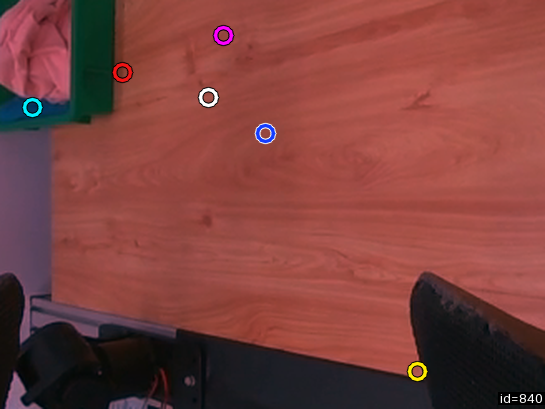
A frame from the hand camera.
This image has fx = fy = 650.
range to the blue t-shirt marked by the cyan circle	853 mm
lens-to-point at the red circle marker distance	770 mm
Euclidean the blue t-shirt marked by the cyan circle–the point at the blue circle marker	415 mm
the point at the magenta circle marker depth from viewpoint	638 mm
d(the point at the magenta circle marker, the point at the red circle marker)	188 mm
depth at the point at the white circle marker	655 mm
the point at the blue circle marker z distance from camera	598 mm
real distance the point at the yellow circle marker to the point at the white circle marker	335 mm
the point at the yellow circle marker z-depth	489 mm
